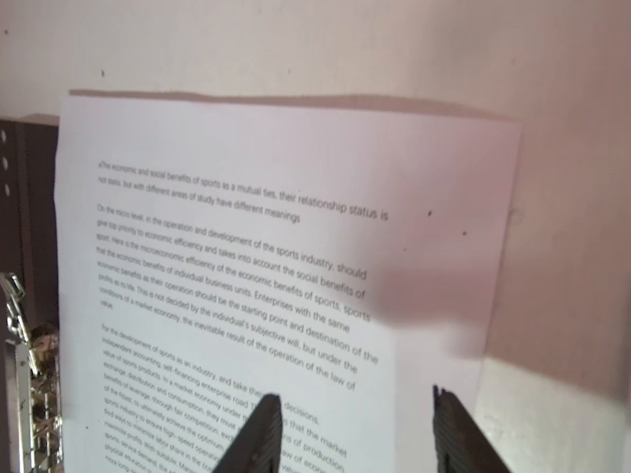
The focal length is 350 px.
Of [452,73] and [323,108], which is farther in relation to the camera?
[323,108]

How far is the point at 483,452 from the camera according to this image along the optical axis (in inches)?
2.74

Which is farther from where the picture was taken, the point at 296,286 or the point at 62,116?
the point at 62,116

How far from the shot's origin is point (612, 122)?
0.079m

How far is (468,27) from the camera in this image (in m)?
0.092

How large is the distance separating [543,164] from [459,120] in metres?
0.025

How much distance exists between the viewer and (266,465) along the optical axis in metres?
0.084

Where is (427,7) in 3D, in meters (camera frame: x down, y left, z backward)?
(-0.063, -0.033, -0.096)

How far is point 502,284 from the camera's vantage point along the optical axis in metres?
0.099

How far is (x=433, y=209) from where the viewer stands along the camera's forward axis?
0.347 feet

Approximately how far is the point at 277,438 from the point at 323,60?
10.5 centimetres

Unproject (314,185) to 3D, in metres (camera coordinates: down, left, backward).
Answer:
(-0.017, 0.000, -0.125)

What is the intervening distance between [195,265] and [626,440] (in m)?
0.157

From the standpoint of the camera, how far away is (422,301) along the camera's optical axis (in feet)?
0.369

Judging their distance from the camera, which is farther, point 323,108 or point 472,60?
point 323,108

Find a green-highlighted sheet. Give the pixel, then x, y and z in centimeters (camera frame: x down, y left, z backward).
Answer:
(250, 225), at (-0.4, 2.4, -14.1)

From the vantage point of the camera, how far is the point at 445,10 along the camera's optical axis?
0.094 m

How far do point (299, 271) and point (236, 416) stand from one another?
71mm
